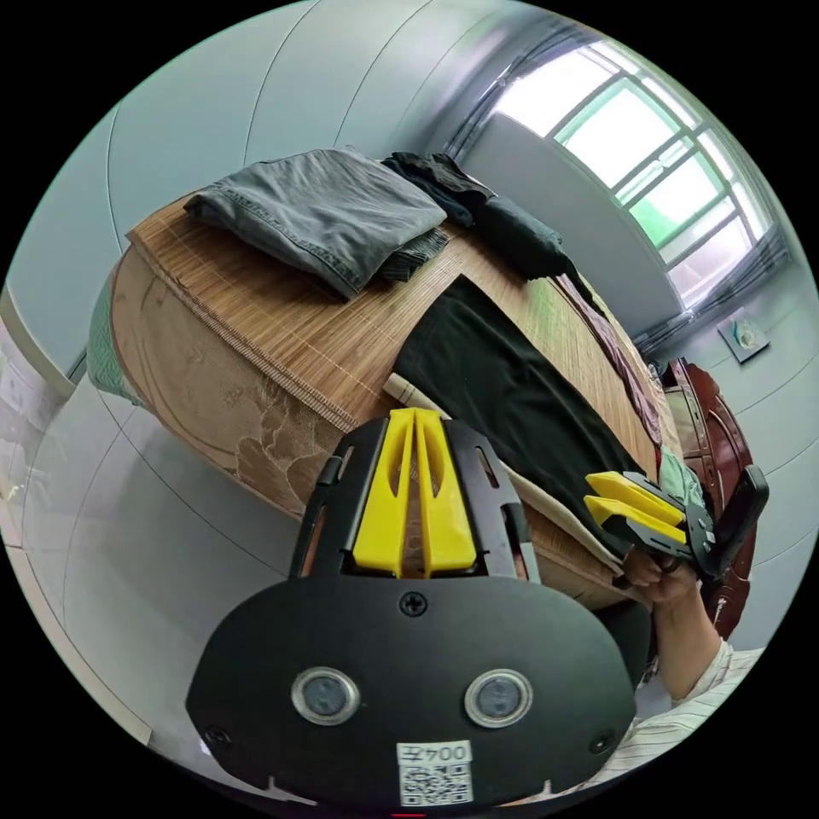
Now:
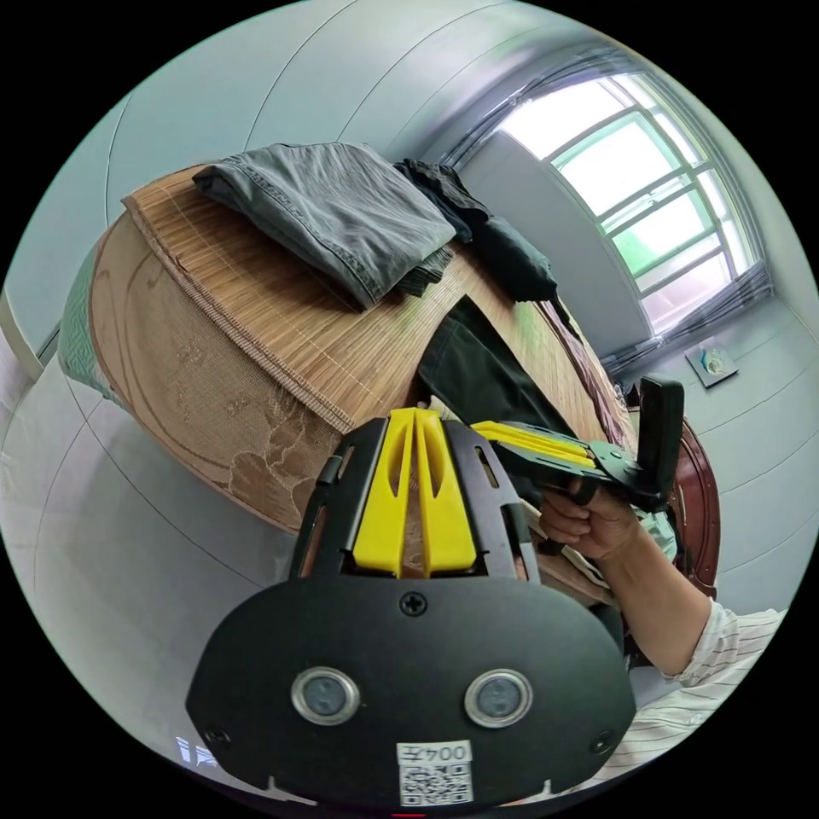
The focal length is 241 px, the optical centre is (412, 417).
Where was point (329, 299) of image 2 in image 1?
[313, 294]
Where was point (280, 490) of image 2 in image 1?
[277, 473]
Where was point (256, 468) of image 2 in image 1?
[255, 452]
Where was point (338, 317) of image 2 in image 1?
[321, 310]
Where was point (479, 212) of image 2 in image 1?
[477, 194]
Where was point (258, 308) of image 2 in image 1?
[246, 310]
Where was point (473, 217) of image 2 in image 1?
[471, 199]
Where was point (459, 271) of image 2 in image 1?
[459, 254]
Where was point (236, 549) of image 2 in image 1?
[265, 541]
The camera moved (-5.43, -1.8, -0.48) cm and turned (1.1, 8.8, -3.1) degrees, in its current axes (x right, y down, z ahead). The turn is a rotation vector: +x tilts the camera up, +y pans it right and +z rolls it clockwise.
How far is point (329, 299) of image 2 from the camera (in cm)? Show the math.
In image 1: (313, 294)
Lens distortion: too large to triangulate
Estimated depth ≈ 23.6 cm
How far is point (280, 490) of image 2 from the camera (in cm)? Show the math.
In image 1: (277, 473)
Lens distortion: too large to triangulate
Estimated depth ≈ 22.4 cm
